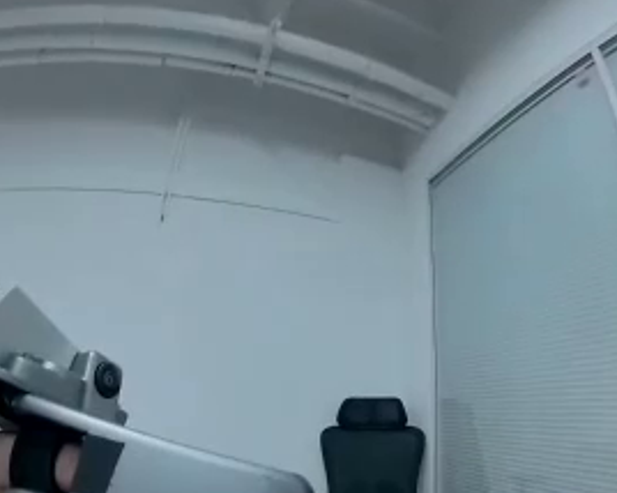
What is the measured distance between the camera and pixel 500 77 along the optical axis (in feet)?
5.27

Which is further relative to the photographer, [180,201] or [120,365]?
[180,201]

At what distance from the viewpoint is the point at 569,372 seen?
865 millimetres

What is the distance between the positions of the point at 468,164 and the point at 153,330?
5.627 ft

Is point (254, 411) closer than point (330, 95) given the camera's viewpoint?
Yes

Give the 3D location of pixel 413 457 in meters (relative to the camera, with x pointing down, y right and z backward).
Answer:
(0.974, 0.479, -1.379)

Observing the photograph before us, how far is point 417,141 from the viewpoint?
228.7cm

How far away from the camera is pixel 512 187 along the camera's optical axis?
136.8 cm

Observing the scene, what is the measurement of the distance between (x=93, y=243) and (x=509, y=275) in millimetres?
1923

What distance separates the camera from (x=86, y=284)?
1654mm

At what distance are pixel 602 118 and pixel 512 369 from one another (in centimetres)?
97.7

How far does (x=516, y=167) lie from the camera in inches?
54.08

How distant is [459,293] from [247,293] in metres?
1.04

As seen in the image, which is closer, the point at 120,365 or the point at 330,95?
the point at 120,365

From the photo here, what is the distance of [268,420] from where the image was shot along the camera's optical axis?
1551mm

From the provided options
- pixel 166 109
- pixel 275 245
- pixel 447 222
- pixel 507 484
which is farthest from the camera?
pixel 166 109

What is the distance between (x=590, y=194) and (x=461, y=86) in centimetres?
117.9

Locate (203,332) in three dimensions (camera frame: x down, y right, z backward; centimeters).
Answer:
(38.9, -51.4, -167.3)

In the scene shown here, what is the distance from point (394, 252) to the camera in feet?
6.94

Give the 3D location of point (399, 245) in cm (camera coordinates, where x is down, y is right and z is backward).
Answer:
(-2.3, 54.5, -214.2)

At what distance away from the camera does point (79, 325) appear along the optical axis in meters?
1.57

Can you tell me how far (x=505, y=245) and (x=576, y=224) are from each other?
344 mm

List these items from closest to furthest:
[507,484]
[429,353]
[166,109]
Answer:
[507,484]
[429,353]
[166,109]
